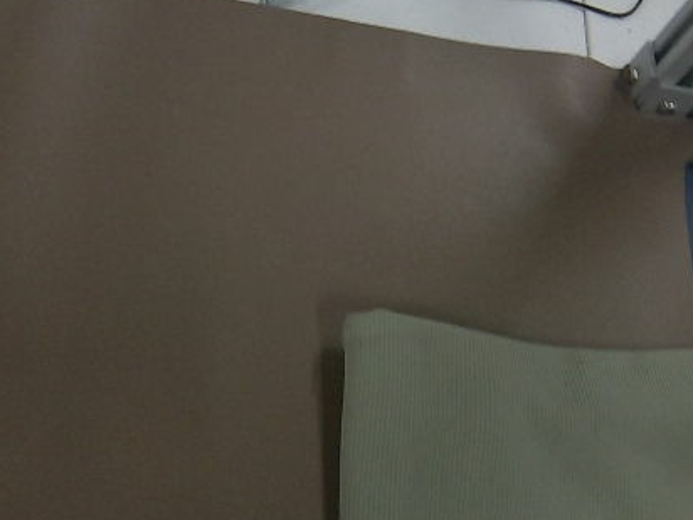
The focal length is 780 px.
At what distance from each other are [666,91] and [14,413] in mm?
350

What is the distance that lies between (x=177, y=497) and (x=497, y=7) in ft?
1.457

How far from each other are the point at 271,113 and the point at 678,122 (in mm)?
227

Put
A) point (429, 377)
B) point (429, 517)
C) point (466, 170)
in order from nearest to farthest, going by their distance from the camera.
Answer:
point (429, 517), point (429, 377), point (466, 170)

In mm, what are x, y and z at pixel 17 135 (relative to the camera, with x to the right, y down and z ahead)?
(-147, -56, 351)

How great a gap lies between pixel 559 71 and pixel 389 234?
0.490ft

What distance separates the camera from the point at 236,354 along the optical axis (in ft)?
1.079

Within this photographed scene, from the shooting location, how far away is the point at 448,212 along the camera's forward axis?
380 millimetres

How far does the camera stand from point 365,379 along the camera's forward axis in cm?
33.4

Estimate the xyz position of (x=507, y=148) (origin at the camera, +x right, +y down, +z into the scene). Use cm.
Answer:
(8.3, -5.7, 40.4)

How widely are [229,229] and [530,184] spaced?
0.155 metres

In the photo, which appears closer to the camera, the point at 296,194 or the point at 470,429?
the point at 470,429

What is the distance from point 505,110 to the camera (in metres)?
0.414

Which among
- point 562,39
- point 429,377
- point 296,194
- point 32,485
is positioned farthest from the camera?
point 562,39

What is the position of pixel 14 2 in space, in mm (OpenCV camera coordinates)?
(-162, -125, 381)

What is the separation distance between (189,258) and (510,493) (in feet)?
0.557

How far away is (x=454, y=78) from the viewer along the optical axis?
417mm

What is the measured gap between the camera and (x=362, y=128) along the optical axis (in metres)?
0.391

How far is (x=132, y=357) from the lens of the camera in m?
0.319

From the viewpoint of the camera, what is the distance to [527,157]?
0.404 metres

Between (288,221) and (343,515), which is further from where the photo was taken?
(288,221)

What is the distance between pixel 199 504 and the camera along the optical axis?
30.0 cm

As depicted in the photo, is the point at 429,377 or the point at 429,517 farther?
the point at 429,377
